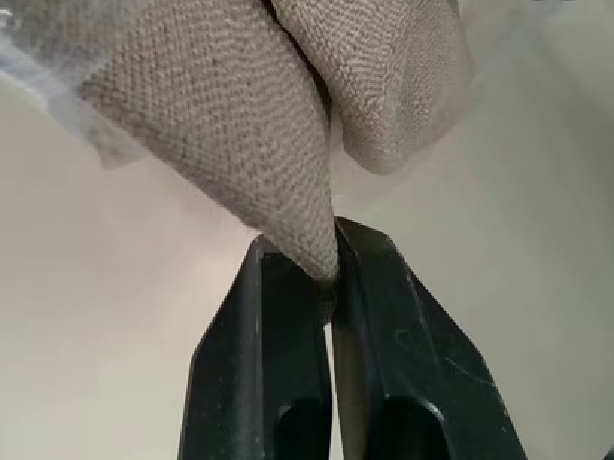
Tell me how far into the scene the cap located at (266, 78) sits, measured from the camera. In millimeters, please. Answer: 67 millimeters
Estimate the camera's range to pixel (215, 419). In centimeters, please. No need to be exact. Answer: 6 centimeters
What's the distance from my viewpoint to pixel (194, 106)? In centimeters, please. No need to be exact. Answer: 6 centimeters
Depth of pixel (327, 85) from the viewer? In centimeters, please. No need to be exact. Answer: 8 centimeters
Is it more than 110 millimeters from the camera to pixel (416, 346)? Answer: no
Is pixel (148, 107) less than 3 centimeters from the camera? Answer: no
